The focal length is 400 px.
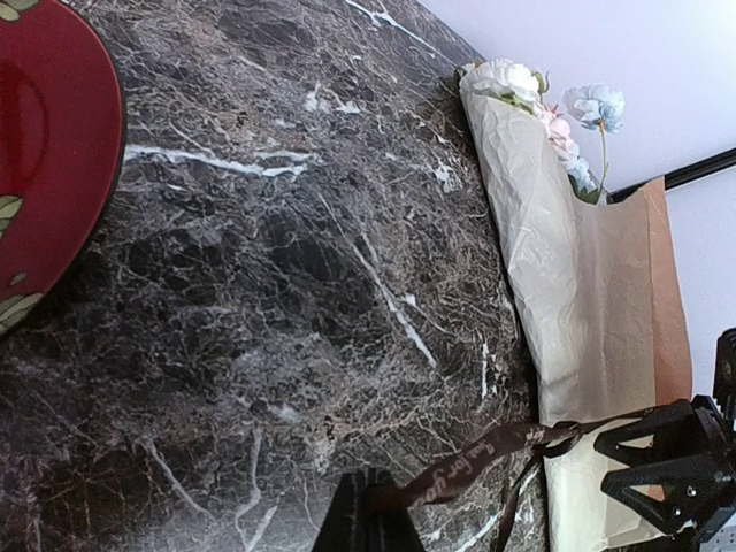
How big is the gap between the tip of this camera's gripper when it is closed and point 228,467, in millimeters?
69

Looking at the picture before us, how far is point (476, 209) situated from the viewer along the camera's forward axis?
301mm

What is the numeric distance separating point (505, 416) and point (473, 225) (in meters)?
0.144

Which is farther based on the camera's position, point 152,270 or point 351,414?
point 351,414

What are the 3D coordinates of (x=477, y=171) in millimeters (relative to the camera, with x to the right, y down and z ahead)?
(103, -91, 322)

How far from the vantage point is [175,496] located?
117 mm

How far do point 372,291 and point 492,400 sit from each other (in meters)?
0.126

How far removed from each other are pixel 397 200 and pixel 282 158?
80 millimetres

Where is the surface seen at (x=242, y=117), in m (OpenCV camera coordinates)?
(-0.057, -0.079, 0.178)

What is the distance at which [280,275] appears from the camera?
0.563 ft

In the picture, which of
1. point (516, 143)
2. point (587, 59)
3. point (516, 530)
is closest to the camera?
point (516, 530)

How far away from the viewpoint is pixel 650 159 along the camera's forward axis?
682 mm

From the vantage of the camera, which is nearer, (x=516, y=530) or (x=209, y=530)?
(x=209, y=530)

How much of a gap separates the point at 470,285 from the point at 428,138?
0.115m

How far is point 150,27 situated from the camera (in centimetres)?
15.3

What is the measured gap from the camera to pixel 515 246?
290 mm

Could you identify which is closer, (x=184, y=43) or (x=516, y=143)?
(x=184, y=43)

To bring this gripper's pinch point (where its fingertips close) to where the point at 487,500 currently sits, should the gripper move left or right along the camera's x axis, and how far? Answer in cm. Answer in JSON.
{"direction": "right", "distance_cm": 8.4}

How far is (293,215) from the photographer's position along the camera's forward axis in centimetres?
18.5

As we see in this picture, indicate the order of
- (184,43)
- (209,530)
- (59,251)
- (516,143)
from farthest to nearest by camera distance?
(516,143)
(184,43)
(209,530)
(59,251)

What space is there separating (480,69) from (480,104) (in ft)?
0.101

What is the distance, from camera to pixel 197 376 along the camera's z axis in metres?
0.137

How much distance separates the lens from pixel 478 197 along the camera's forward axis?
310mm

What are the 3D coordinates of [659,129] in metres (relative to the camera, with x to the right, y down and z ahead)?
(0.597, -0.293, 0.584)

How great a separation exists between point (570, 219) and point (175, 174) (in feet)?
1.021

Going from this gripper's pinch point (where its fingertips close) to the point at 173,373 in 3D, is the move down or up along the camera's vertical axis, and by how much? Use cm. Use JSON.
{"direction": "up", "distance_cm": 1.9}

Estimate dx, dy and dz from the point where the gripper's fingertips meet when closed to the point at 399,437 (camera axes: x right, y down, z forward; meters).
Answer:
(0.019, 0.029, 0.100)
